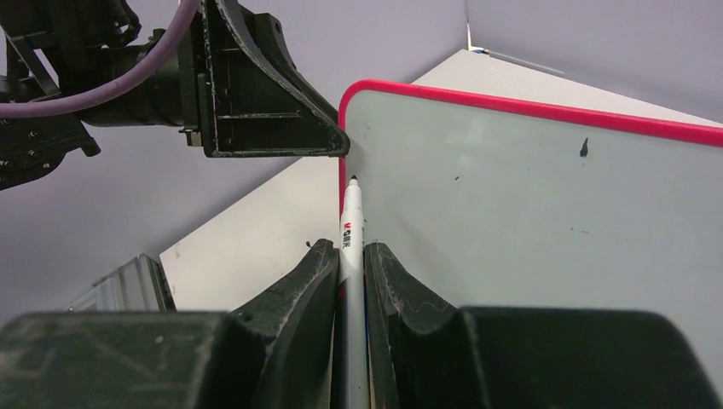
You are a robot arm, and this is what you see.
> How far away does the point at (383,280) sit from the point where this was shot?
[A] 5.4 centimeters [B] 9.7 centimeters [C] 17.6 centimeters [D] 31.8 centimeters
[B]
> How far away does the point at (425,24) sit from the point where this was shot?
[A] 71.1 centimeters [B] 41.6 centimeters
[A]
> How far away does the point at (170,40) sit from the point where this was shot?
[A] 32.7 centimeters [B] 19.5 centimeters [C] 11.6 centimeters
[B]
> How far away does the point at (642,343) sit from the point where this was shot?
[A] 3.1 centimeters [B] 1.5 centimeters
[A]
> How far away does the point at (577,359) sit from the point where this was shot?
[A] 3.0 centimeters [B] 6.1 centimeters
[A]
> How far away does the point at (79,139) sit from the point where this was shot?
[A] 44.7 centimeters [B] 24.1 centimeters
[B]
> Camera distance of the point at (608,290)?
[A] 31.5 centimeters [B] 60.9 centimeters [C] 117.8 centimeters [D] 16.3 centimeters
[D]
